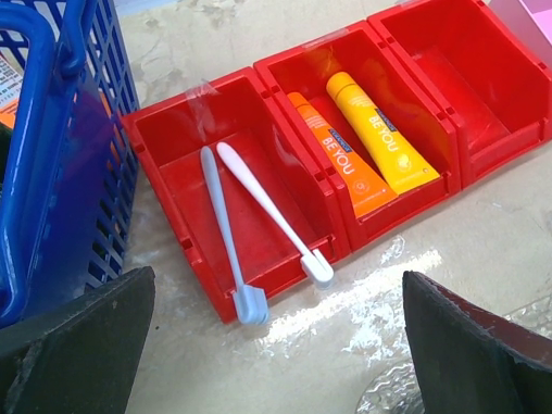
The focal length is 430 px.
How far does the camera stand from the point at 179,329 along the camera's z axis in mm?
359

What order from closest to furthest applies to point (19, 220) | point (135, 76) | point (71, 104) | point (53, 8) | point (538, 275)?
point (19, 220) < point (71, 104) < point (53, 8) < point (538, 275) < point (135, 76)

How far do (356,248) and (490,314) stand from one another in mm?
260

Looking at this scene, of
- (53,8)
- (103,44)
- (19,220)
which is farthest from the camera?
(53,8)

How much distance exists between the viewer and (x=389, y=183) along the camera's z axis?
365mm

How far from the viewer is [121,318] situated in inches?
4.76

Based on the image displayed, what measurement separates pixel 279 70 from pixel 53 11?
0.185 m

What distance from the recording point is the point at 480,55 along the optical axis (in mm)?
425

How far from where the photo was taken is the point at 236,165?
39.8cm

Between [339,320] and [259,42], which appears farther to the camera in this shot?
[259,42]

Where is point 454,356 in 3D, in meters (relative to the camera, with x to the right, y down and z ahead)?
(0.042, 0.035, 0.096)

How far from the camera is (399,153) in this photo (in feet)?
1.227

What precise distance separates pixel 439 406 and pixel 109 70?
0.972ft

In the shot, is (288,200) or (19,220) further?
(288,200)

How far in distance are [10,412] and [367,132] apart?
14.06 inches

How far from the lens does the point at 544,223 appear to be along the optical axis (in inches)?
15.69

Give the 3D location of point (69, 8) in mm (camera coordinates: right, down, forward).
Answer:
(-105, -101, 220)

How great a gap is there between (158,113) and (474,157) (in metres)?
0.283

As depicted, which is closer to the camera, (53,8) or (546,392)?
(546,392)

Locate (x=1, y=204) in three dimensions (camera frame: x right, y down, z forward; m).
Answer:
(-0.108, -0.001, 0.171)

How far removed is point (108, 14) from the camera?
29.8 cm

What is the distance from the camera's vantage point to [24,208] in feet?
0.581

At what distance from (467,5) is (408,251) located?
254mm
